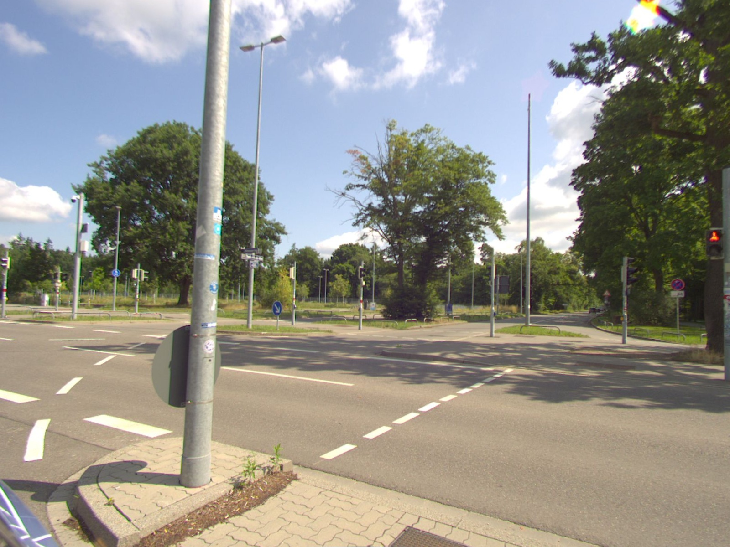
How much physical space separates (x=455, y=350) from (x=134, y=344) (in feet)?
31.2

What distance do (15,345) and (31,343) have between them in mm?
395

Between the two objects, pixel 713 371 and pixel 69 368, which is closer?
pixel 69 368

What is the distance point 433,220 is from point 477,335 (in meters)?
10.5

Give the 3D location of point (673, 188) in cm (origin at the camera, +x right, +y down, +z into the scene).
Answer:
(2467, -664, 3631)

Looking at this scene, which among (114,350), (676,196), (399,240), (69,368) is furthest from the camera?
(676,196)

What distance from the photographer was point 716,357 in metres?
11.8

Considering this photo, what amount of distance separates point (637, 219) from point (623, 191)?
16.9 ft

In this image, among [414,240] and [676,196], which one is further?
[676,196]

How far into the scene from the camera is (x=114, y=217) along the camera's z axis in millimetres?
46743

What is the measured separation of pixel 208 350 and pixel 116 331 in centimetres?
823

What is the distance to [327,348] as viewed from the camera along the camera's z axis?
13.9m

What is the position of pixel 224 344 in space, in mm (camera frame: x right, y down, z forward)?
(-4357, 2136, 14146)

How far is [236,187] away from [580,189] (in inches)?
1396

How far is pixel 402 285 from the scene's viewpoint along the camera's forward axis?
3228cm

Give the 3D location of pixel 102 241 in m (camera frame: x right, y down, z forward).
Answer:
(-29.45, -3.50, 51.26)

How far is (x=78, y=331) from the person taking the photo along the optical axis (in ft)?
58.1

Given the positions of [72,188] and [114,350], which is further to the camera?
[72,188]

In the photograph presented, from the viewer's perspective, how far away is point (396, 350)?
13931 millimetres

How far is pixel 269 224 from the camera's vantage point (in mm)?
54536

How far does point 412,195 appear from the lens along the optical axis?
32.1 meters

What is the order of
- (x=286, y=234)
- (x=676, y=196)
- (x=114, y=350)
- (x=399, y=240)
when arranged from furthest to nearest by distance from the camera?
(x=286, y=234) > (x=676, y=196) > (x=399, y=240) > (x=114, y=350)

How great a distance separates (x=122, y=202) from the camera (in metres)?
43.0
